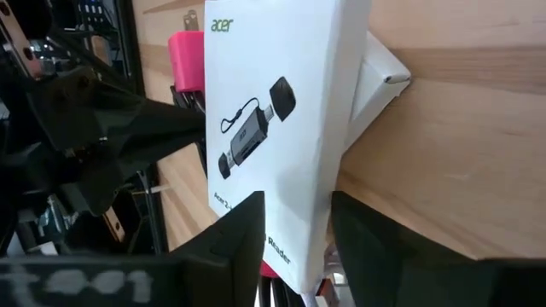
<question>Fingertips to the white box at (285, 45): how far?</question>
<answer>5.9 cm</answer>
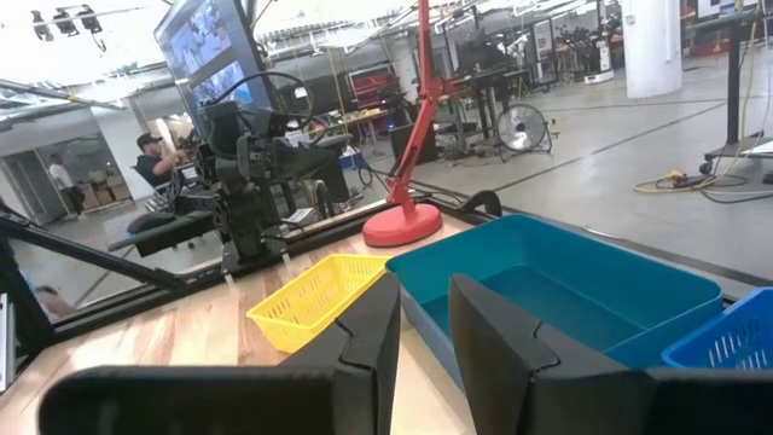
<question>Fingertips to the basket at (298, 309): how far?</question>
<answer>41.7 cm</answer>
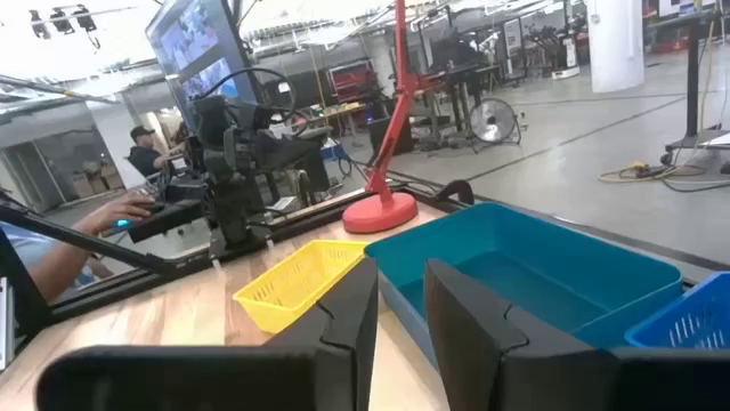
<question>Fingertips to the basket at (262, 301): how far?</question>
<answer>35.7 cm</answer>
